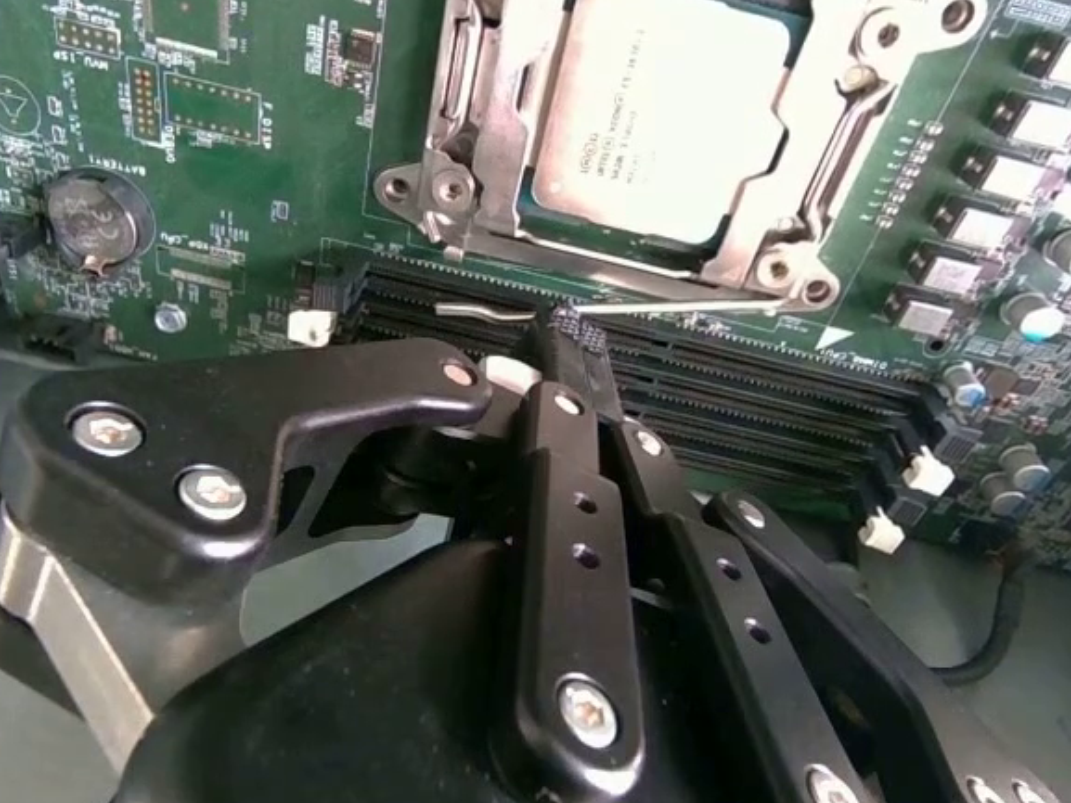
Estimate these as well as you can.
the coin battery at <90, 221> width: 23 mm
the cpu cover at <472, 106> or the thin metal locking lever at <464, 310> nearer camera: the cpu cover
depth to the coin battery at <90, 221>: 163 mm
